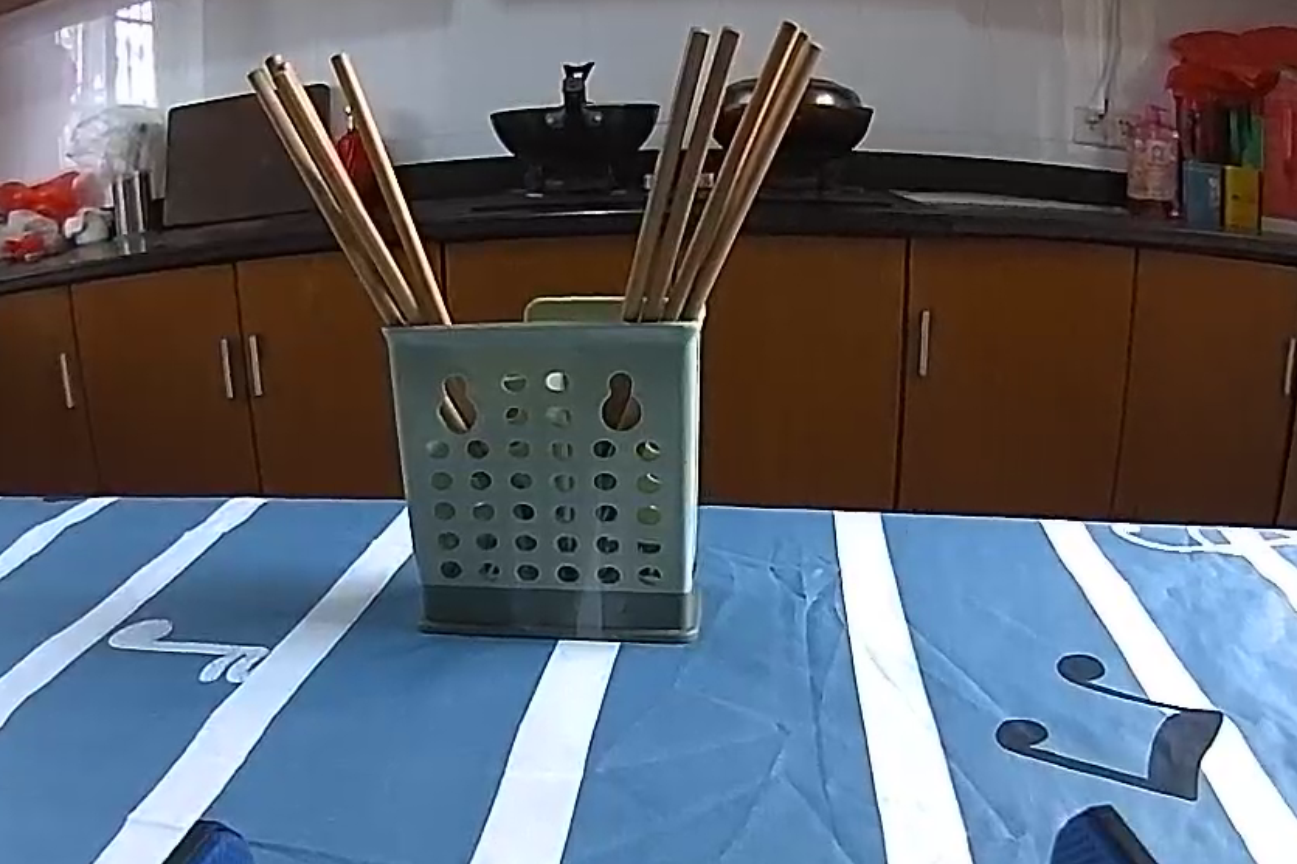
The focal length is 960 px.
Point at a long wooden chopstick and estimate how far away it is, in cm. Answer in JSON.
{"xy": [636, 293], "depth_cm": 36.4}
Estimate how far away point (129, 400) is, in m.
1.586
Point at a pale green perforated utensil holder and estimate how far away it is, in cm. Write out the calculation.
Location: (549, 517)
Edges: (402, 469), (697, 469)
Size in the image = 697 - 402 = 295 px
Physical size ~ 12.8 cm
Distance = focal length * physical size / size in the image = 960 * 12.8 / 295 = 41.7 cm
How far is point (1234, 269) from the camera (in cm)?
142.4
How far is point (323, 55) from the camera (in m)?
1.863
